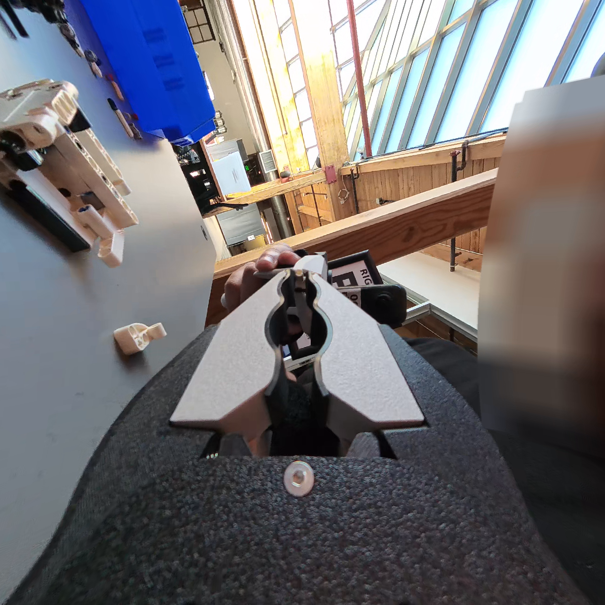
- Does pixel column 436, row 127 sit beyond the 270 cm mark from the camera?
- yep
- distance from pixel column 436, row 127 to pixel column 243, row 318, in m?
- 5.472 m
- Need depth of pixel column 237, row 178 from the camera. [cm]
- 382.5 cm
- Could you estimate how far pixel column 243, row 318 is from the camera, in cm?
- 9.9 cm
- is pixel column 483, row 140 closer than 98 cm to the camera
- nope
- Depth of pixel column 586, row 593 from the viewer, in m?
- 0.159 m
